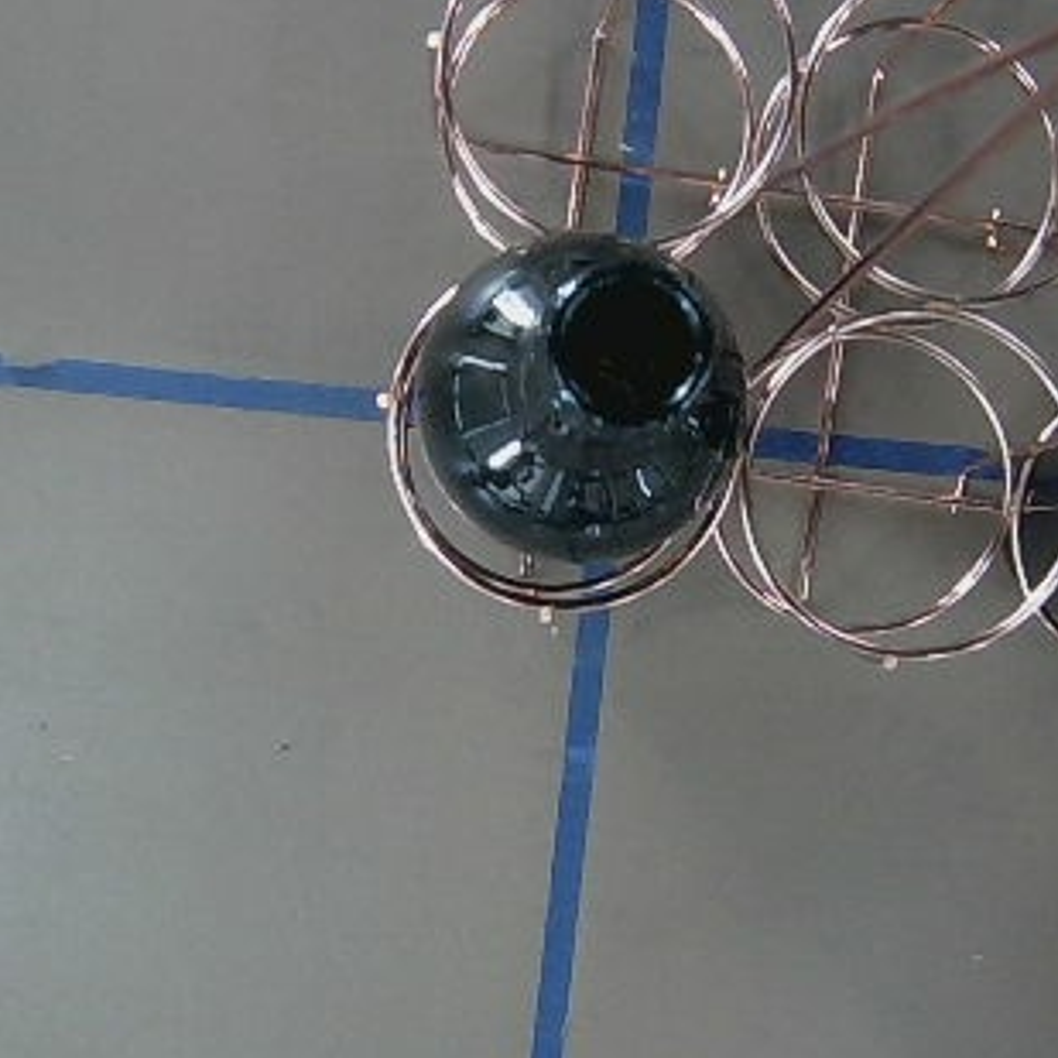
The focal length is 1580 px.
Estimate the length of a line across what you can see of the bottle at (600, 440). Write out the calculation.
True span ≈ 6.9 cm
Opposite edges: (507, 252), (652, 543)
Span in the image = √((652 - 507)² + (543 - 252)²) = 325 px
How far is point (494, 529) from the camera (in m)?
0.338
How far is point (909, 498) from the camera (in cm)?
49.7
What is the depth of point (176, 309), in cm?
48.9
